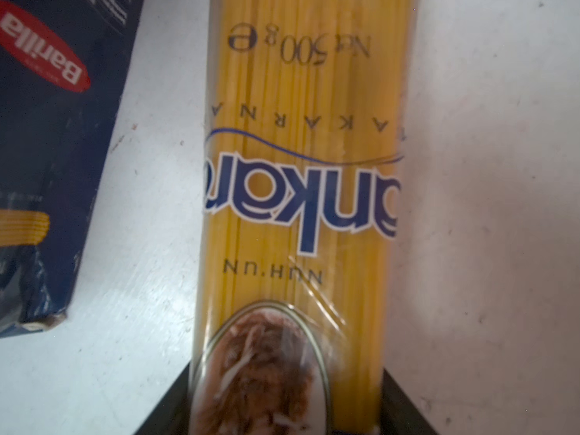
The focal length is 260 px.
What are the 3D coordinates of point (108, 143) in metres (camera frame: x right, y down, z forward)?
(-0.085, -0.032, 0.119)

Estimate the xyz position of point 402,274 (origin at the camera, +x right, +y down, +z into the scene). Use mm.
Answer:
(43, 20, 102)

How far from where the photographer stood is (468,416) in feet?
0.313

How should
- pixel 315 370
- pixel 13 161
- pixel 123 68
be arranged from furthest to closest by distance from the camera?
pixel 123 68 → pixel 13 161 → pixel 315 370

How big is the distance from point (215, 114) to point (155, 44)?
8.6cm

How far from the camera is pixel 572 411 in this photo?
0.092 meters

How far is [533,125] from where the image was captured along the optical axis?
0.337ft

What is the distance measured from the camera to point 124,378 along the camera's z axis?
109mm

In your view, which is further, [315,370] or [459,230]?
[459,230]

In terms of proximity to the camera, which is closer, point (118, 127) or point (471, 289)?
point (471, 289)

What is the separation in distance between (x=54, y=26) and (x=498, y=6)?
171 millimetres

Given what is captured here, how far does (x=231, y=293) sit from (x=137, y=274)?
0.070m

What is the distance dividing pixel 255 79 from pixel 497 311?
11.1 centimetres

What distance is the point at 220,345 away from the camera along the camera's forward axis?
64 mm

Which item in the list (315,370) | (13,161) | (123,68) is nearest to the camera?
(315,370)

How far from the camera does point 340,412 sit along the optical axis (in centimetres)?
6.4

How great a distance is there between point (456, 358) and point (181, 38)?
0.172m

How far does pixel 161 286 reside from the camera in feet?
0.363

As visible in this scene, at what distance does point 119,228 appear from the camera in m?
0.115

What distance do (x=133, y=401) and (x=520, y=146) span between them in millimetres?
182

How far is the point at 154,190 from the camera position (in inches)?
4.54

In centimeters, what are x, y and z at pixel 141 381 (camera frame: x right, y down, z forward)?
(-6.2, 6.4, 10.8)
